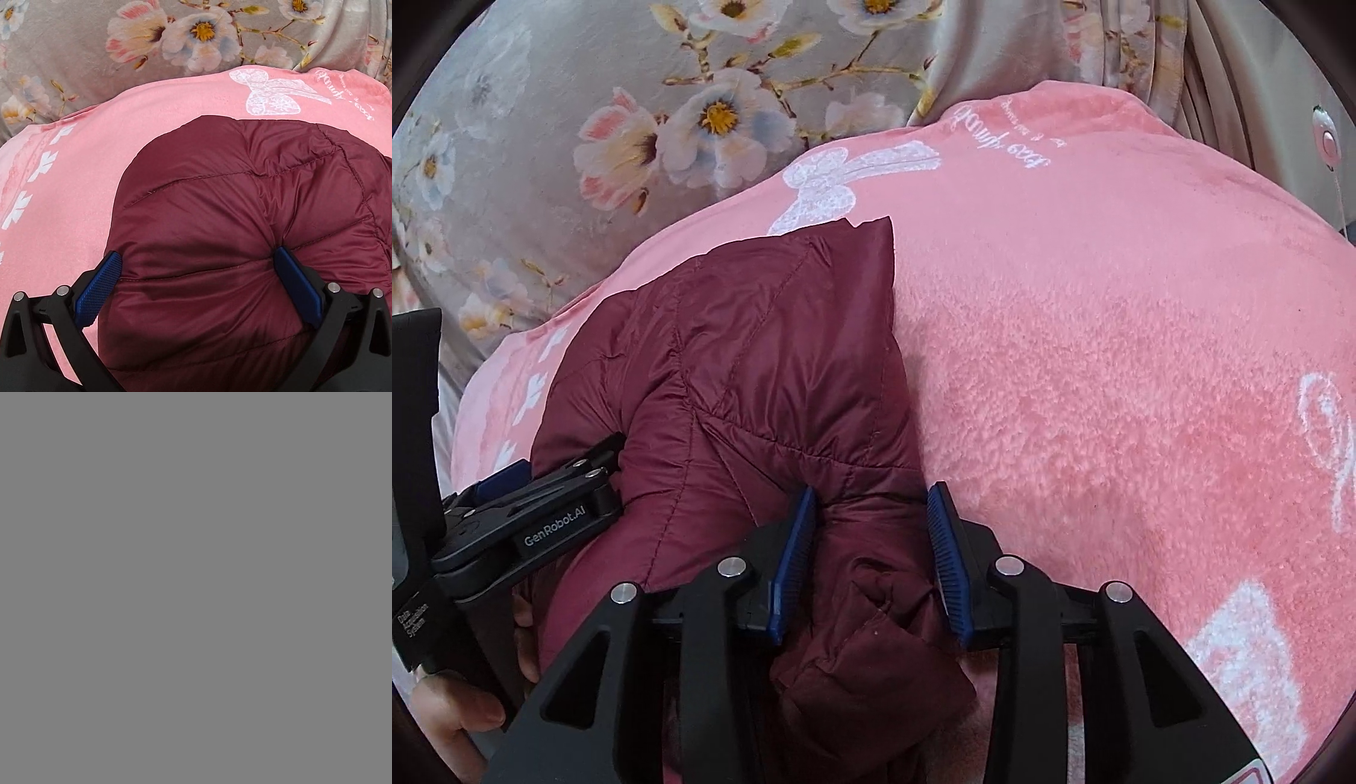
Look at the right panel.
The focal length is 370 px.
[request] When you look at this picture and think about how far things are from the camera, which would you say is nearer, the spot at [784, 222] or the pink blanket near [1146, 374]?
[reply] the pink blanket near [1146, 374]
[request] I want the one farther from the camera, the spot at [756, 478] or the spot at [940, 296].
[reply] the spot at [940, 296]
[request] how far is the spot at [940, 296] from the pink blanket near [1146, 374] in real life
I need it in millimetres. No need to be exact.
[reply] 115 mm
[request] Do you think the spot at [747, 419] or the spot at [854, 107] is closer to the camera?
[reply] the spot at [747, 419]
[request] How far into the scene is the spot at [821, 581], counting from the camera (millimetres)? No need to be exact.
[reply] 99 mm
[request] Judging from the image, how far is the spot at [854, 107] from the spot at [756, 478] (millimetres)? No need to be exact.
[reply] 593 mm
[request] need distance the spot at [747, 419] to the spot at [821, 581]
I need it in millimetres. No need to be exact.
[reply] 57 mm
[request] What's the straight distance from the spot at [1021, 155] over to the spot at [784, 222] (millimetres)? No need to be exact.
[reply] 271 mm
